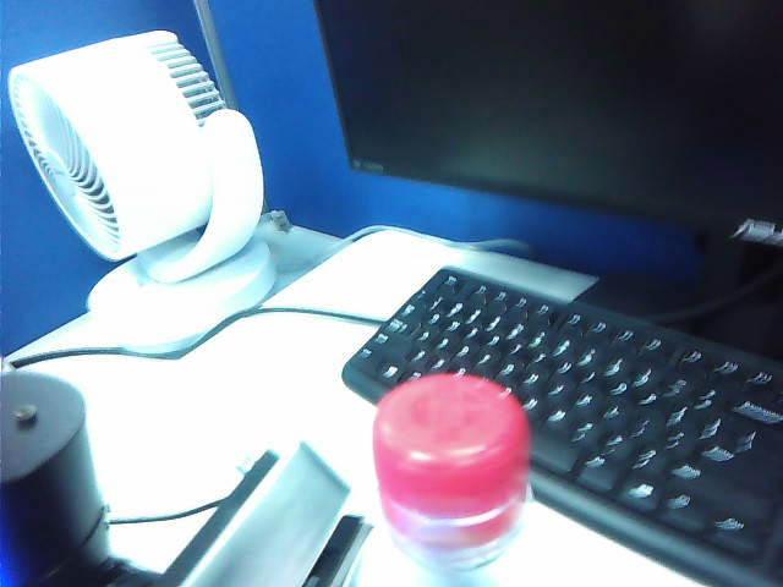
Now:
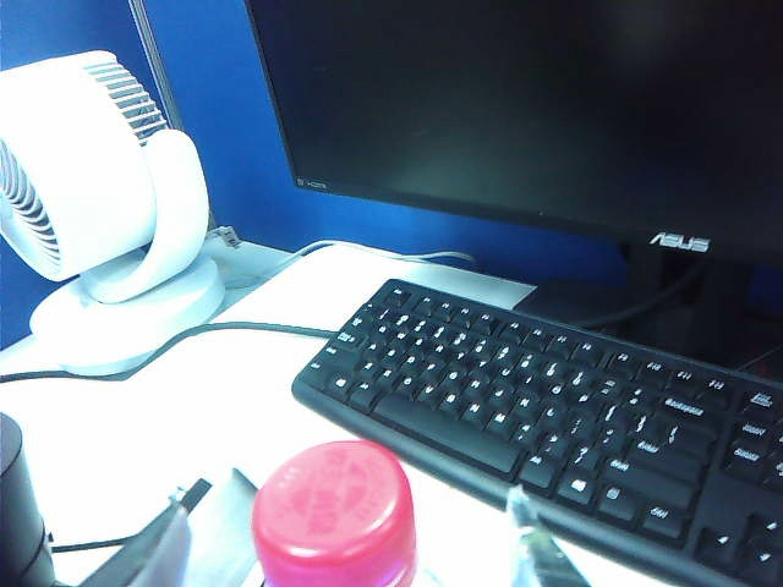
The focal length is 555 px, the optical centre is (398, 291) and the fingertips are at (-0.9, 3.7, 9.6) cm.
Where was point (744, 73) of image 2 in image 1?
out of view
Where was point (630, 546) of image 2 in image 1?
[698, 557]
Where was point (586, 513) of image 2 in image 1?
[651, 519]
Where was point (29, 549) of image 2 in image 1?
[90, 520]
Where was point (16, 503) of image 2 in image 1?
[75, 474]
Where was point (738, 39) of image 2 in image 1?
out of view
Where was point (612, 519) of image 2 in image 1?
[679, 527]
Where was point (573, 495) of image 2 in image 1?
[638, 500]
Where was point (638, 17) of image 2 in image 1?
out of view
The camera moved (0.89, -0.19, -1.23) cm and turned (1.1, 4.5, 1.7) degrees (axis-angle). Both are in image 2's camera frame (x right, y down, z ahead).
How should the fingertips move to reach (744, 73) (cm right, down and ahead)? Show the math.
Match in image 1: out of view, so can't triangulate
Depth ≈ 25.5 cm
Right of the camera = (x - centre x) * depth / focal length = (744 - 398) * 25.5 / 555 = 15.9 cm
Down from the camera = (y - centre y) * depth / focal length = (73 - 291) * 25.5 / 555 = -10.0 cm
Offset = (right, down, depth) - fingertips = (15.9, -10.0, 25.5) - (-0.9, 3.7, 9.6) = (16.8, -13.7, 15.9) cm
Between the fingers? no
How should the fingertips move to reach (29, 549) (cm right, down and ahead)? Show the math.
Match in image 1: (90, 520)
Lens distortion: small
Without the rotation = (90, 520) rotated by (-1.1, -4.5, -1.7) degrees = (35, 554)
Disparity in x = 35 - 29 = 6 px, too small to triangulate
Depth ≈ 18.9 cm
Right of the camera = (x - centre x) * depth / focal length = (29 - 398) * 18.9 / 555 = -12.6 cm
Down from the camera = (y - centre y) * depth / focal length = (549 - 291) * 18.9 / 555 = 8.8 cm
Offset = (right, down, depth) - fingertips = (-12.6, 8.8, 18.9) - (-0.9, 3.7, 9.6) = (-11.7, 5.1, 9.3) cm
Between the fingers? no
